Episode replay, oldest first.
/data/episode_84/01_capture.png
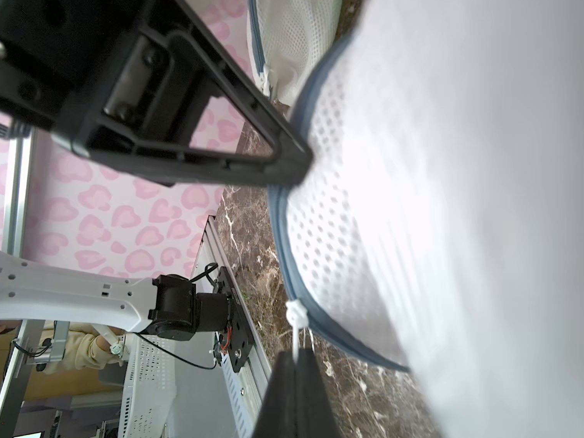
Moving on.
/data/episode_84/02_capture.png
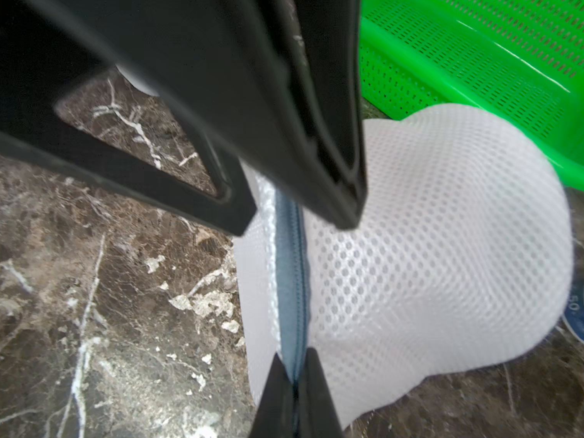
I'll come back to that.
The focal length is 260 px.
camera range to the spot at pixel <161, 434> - 0.20 meters
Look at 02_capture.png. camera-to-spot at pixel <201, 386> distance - 0.22 meters
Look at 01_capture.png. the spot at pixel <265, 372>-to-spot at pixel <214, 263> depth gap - 0.17 meters
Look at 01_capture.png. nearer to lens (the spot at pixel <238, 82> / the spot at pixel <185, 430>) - the spot at pixel <238, 82>
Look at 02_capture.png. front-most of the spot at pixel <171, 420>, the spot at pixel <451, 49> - the spot at pixel <171, 420>
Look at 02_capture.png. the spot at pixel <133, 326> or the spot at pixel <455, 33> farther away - the spot at pixel <455, 33>
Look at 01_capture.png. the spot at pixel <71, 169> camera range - 0.56 meters
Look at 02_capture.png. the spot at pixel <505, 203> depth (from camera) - 0.12 meters
